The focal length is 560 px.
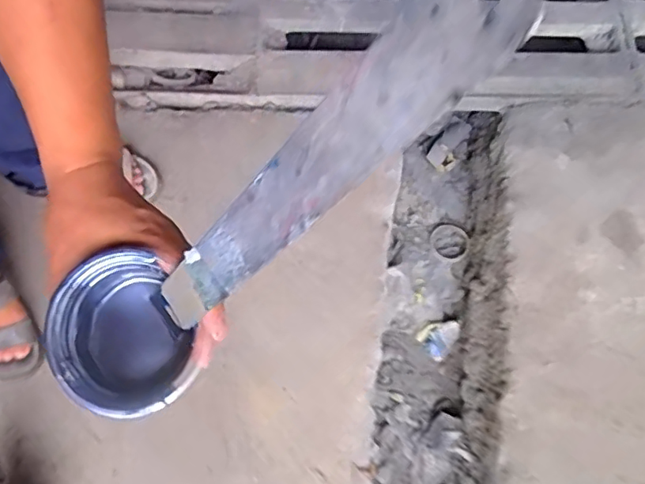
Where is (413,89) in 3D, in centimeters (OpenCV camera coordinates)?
(2.7, -4.6, 17.1)

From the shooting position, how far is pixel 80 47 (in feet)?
1.092

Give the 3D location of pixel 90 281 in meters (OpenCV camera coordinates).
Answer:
(-0.135, 0.023, 0.320)

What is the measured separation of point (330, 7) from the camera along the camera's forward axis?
3.909 ft

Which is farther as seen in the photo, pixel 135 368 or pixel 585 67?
pixel 585 67

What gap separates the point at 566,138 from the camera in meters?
1.158

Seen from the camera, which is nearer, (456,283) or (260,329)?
(260,329)

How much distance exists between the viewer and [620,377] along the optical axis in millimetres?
1023

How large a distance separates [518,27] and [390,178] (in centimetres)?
97.8

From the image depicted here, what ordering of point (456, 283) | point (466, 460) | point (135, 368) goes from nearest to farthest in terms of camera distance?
point (135, 368) → point (466, 460) → point (456, 283)

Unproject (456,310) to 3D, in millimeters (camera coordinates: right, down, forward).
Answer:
(286, 146, 1239)

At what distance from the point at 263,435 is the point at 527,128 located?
2.544 feet

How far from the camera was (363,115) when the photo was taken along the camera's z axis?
0.616ft

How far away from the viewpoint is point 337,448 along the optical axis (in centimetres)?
94.6

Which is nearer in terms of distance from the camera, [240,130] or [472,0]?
[472,0]

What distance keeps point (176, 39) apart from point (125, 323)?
91.8cm

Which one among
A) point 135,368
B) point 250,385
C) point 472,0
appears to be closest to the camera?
point 472,0

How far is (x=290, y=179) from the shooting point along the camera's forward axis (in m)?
0.221

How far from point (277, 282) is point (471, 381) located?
45.4 centimetres

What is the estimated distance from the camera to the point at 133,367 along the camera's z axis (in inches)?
13.84

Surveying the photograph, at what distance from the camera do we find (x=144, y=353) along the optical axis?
0.356 m

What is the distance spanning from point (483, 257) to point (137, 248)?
39.02 inches

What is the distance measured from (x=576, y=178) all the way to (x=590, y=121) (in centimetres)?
13.3
